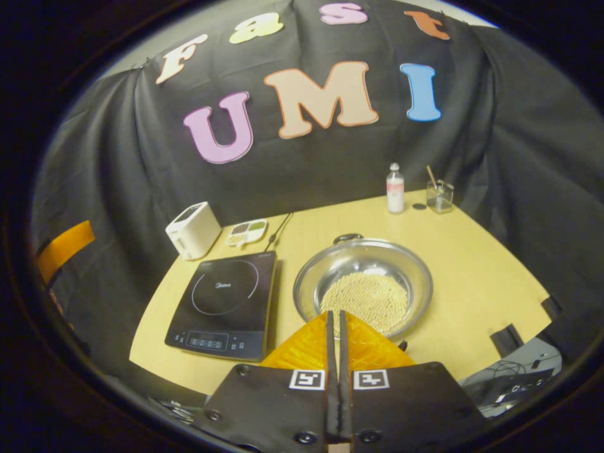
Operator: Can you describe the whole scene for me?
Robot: A gripper reaches over a light wooden table holding a portable cooktop, a shiny metal pan with small pale pellets or beans in it, a white boxy appliance and a few small containers. Behind the table hangs a dark curtain decorated with large colourful letters.
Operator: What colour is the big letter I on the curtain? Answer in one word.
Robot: Blue
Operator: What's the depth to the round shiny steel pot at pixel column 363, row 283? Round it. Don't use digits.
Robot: forty-two centimetres
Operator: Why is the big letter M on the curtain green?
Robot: The letter M isn't green; it's a peachy orange.
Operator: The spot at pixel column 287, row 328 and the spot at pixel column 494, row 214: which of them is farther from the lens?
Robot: the spot at pixel column 494, row 214
